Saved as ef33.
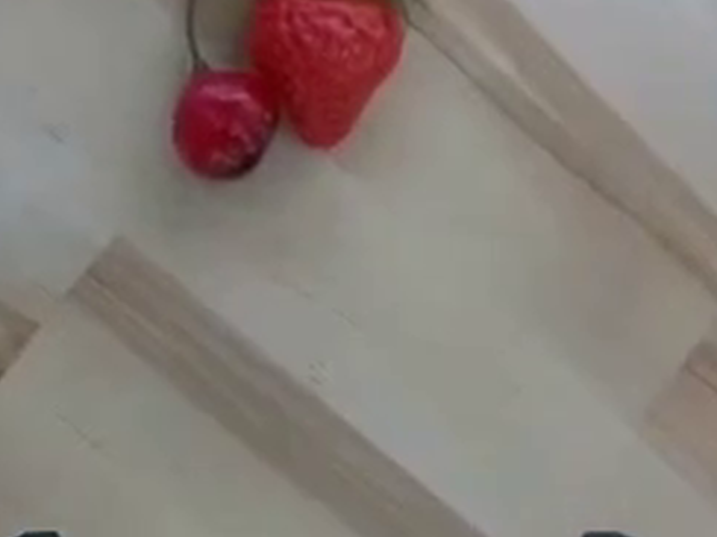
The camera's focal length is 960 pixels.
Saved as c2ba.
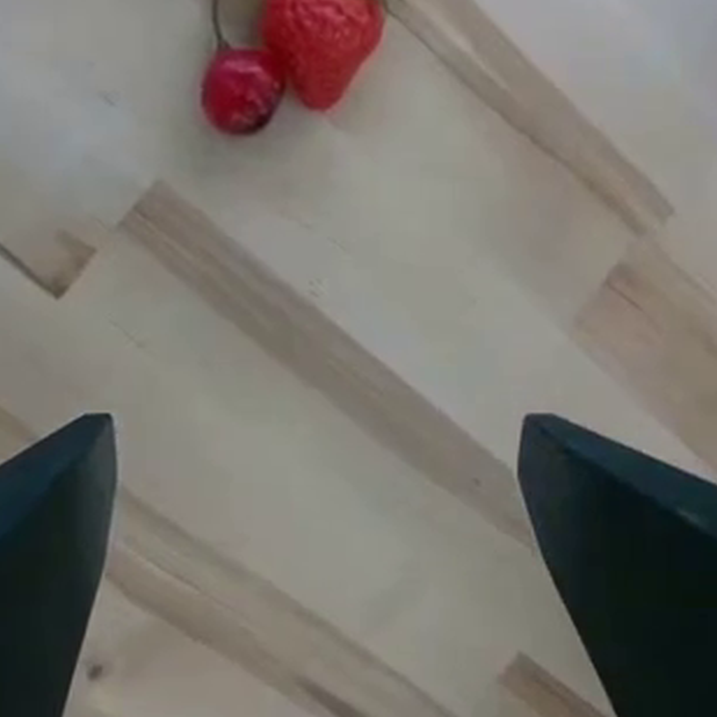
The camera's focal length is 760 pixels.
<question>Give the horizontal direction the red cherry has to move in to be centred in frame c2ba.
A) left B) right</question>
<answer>B</answer>
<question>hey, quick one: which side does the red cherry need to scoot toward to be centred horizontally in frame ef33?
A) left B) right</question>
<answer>B</answer>
